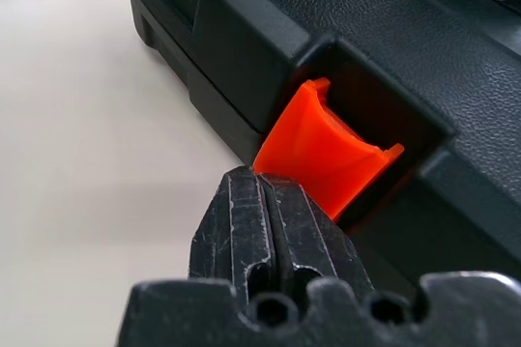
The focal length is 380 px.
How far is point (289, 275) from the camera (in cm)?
6.2
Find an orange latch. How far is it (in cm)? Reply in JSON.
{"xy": [322, 155], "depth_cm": 8.6}
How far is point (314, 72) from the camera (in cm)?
9.2
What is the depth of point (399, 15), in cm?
10.6
